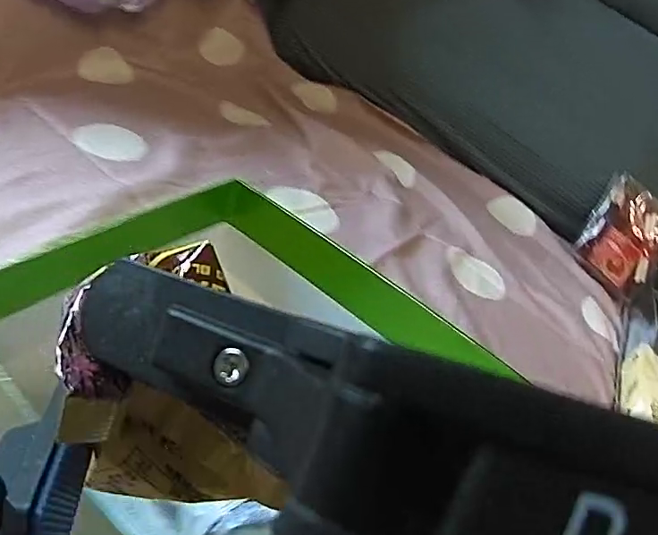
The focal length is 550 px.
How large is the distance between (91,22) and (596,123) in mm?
654

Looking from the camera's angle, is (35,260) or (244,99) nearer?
(35,260)

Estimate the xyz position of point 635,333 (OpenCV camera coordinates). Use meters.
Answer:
(0.368, 0.078, 0.573)

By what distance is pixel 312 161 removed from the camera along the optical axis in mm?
581

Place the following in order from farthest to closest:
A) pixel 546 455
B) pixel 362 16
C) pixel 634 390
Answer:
pixel 362 16 → pixel 634 390 → pixel 546 455

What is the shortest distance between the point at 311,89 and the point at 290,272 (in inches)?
19.16

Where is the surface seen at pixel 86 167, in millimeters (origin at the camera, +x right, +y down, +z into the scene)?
(-201, -84, 420)

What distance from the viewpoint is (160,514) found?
21.9 centimetres

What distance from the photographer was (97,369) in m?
0.089

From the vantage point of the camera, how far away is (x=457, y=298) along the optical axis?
0.472 meters

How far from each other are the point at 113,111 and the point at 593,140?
59.4 centimetres

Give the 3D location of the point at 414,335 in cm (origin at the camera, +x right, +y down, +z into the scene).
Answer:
(5.0, 3.9, 31.2)

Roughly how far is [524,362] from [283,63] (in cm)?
56.6

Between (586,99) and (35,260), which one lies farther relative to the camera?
(586,99)

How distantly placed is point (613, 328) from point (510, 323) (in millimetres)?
172

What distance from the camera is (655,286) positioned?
2.169 feet

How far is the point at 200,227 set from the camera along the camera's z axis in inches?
13.51

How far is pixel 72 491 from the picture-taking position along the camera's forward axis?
8.1 centimetres

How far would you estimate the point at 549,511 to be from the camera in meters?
0.032

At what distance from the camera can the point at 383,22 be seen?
74.0cm

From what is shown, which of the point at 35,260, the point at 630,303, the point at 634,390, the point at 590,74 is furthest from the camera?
the point at 590,74

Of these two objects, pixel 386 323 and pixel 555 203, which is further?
pixel 555 203

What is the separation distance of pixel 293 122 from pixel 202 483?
22.55 inches
